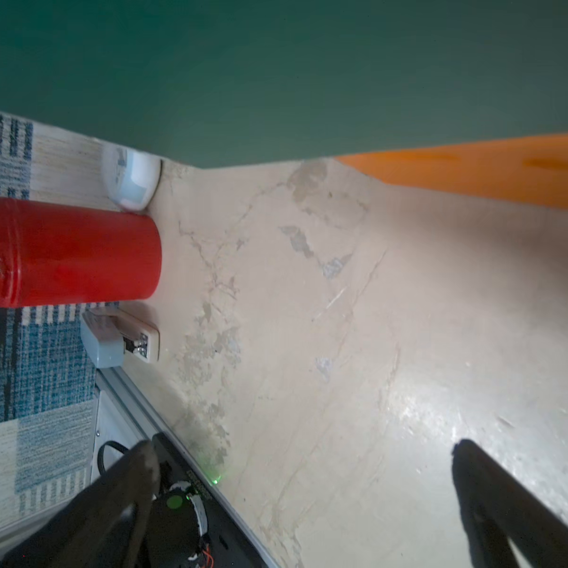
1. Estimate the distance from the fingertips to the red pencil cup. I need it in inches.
roughly 13.7 in
